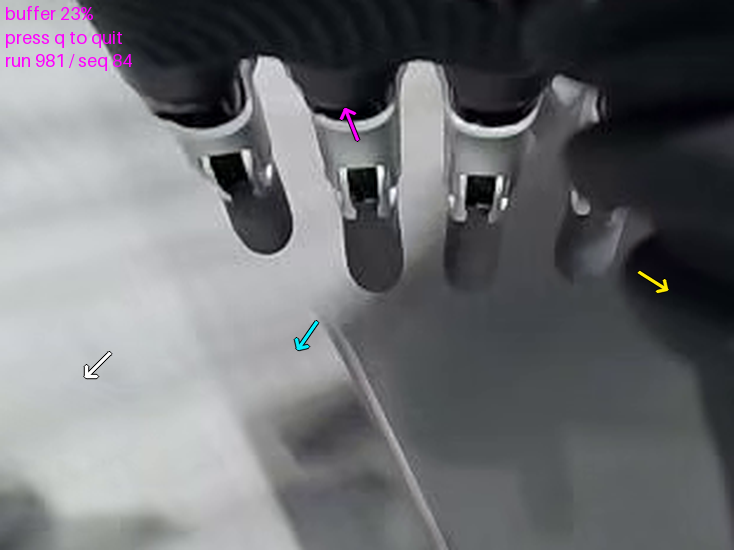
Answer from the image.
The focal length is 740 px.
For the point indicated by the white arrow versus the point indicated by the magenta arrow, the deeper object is the point indicated by the white arrow.
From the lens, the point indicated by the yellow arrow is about 65 mm away.
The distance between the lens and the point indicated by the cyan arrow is 618 mm.
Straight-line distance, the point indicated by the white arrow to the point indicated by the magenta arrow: 468 mm.
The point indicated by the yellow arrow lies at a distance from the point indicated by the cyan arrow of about 562 mm.
